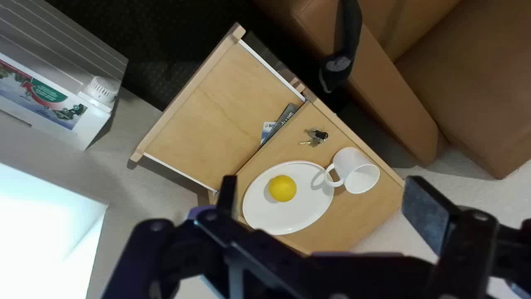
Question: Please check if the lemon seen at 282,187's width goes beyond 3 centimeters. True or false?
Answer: True.

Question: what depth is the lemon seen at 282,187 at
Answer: Around 78.0 centimeters.

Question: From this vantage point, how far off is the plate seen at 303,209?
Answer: Around 88.2 centimeters.

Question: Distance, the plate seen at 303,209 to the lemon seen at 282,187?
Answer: Around 14.3 centimeters.

